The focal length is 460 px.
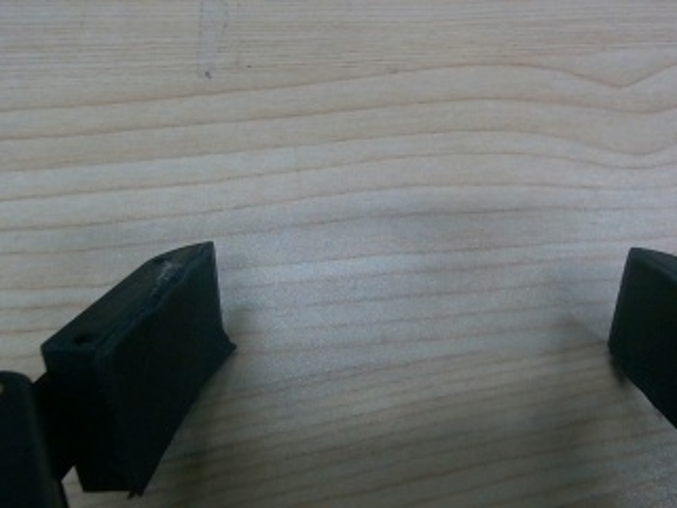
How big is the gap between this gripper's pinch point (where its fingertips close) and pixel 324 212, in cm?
2.8

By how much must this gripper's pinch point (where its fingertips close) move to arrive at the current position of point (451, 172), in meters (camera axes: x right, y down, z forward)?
(0.011, -0.029, 0.005)

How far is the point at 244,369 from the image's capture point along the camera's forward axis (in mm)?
98

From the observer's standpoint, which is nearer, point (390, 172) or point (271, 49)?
point (390, 172)

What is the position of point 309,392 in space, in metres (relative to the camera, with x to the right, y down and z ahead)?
(-0.006, 0.029, 0.095)

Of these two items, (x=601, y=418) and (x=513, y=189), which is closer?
(x=601, y=418)

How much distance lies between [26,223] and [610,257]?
0.142 meters

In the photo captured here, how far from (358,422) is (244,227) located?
0.174ft

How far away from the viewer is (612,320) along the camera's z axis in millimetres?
93

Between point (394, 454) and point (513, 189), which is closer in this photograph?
point (394, 454)

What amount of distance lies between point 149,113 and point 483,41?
0.101m

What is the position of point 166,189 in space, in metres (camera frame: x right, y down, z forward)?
(-0.044, -0.016, 0.120)

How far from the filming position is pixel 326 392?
0.095 metres

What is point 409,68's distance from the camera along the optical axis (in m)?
0.134

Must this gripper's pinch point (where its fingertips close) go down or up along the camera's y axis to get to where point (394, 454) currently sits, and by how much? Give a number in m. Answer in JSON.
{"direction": "down", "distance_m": 0.031}

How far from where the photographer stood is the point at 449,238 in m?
0.109

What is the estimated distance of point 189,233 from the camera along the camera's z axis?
11.4cm

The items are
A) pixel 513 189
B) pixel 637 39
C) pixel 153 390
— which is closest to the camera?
pixel 153 390

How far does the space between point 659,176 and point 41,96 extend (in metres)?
0.172

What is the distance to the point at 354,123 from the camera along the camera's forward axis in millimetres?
126

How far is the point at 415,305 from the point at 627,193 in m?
0.063

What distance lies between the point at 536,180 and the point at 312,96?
66mm

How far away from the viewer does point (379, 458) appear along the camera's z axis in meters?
0.089

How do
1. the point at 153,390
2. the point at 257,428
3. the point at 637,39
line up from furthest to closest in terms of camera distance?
the point at 637,39, the point at 257,428, the point at 153,390

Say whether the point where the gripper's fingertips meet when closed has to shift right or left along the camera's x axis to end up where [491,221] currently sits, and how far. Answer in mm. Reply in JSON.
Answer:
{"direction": "right", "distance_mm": 19}

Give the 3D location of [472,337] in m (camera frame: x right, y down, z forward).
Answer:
(0.029, 0.018, 0.098)

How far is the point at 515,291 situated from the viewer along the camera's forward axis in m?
0.102
